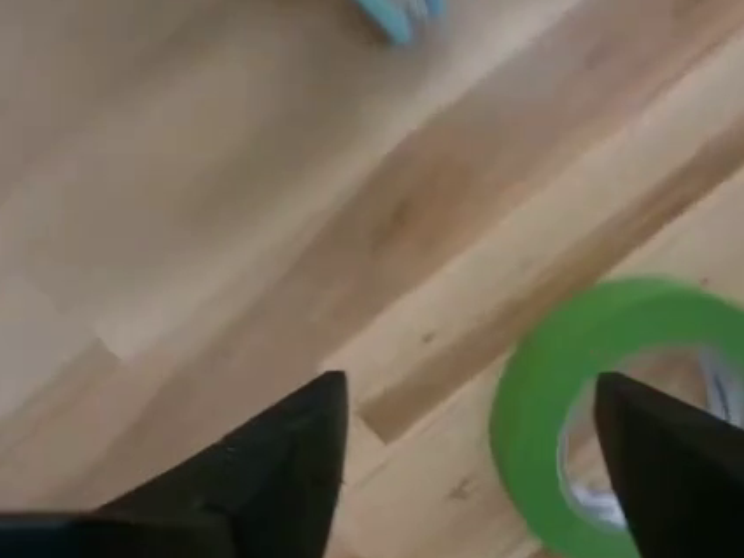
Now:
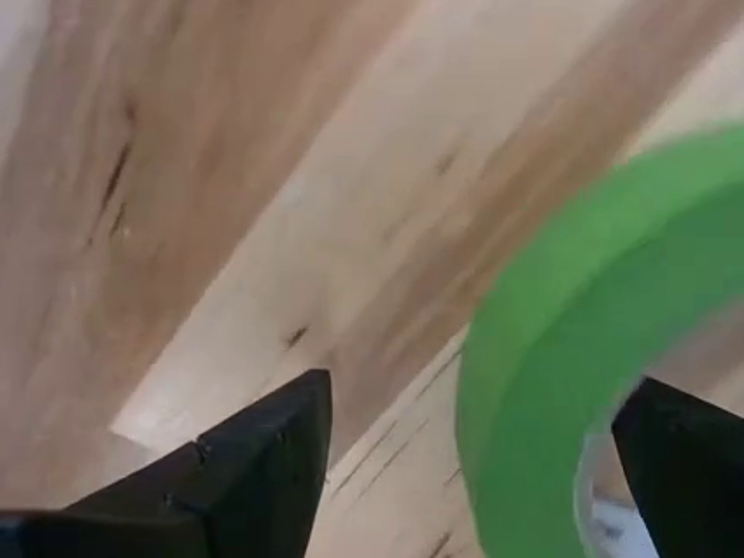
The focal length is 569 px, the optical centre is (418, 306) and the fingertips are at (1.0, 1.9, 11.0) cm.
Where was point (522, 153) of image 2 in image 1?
[557, 269]
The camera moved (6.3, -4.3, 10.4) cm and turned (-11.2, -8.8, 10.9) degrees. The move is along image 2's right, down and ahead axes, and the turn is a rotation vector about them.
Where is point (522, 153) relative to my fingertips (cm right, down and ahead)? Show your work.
Match in image 1: (557, 269)
Lens distortion: small
Corrected for the turn = (557, 269) rotated by (11.2, 8.8, -10.9) degrees = (639, 113)
Parallax in x = 639 - 522 = 117 px
Pixels from centre = 639 - 418 = 221 px
Depth = (focal length * move right - pixels from centre * move ahead) / parallax = (569 * 6.3 - 221 * 10.4) / 117 = (3584.7 - 2298.4) / 117 = 1286.3 / 117 = 11.0 cm
Right of the camera = (x - centre x) * depth / focal length = (522 - 418) * 11.0 / 569 = 2.0 cm
Down from the camera = (y - centre y) * depth / focal length = (153 - 306) * 11.0 / 569 = -3.0 cm
Offset = (right, down, depth) - fingertips = (2.0, -3.0, 11.0) - (1.0, 1.9, 11.0) = (1.0, -4.9, 0.0) cm
Between the fingers? no
